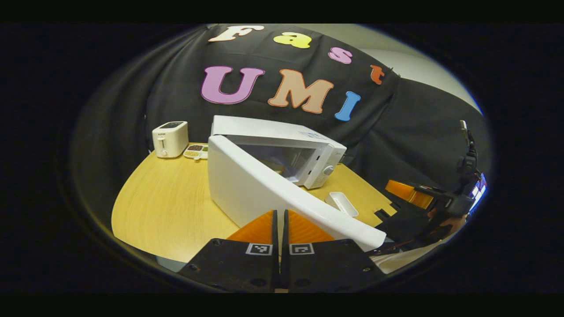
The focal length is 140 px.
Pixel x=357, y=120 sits 84.1 centimeters from the camera.
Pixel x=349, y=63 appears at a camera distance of 61.8 centimeters.
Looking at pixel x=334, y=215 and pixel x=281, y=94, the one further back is pixel x=281, y=94.
